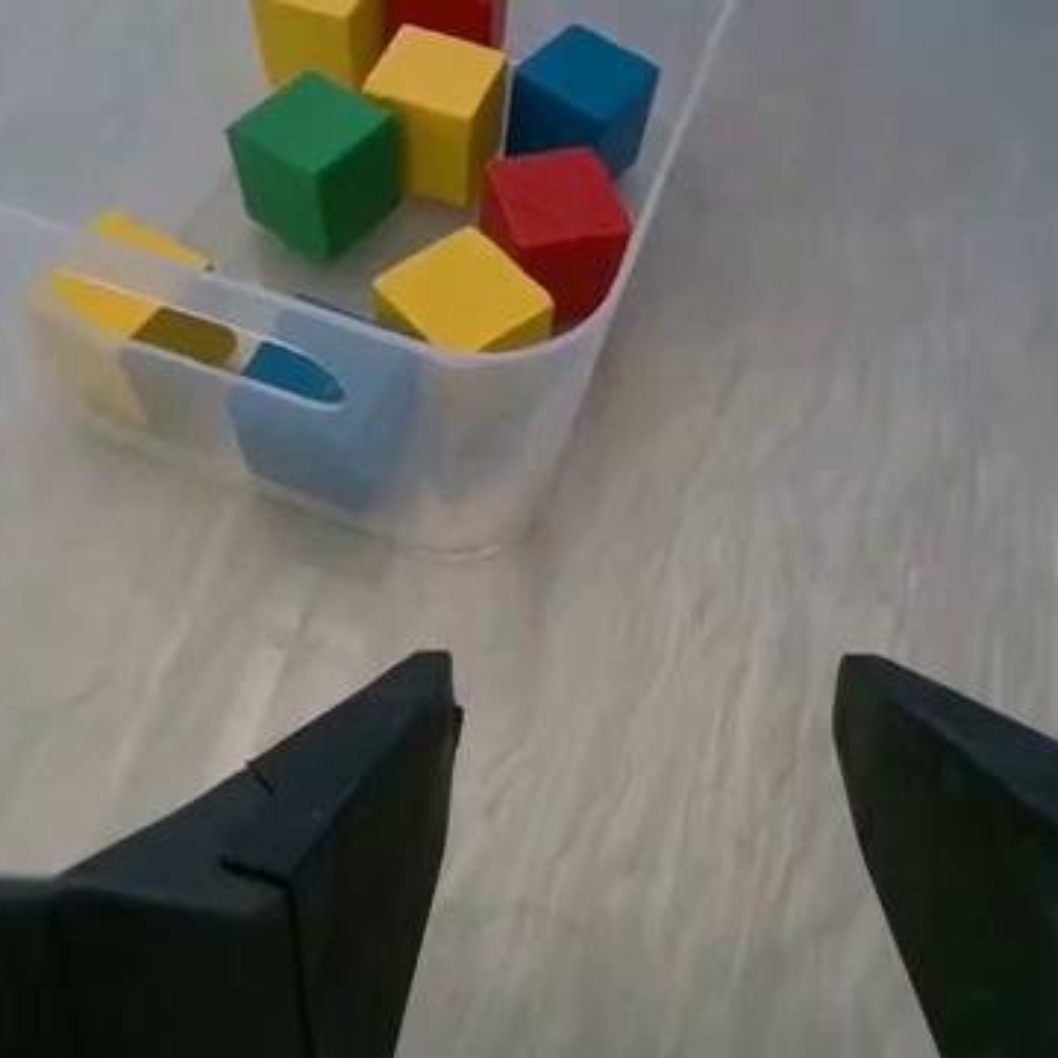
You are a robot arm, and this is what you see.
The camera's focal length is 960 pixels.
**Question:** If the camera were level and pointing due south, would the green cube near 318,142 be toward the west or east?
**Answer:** east

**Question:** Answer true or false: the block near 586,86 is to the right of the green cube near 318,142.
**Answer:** true

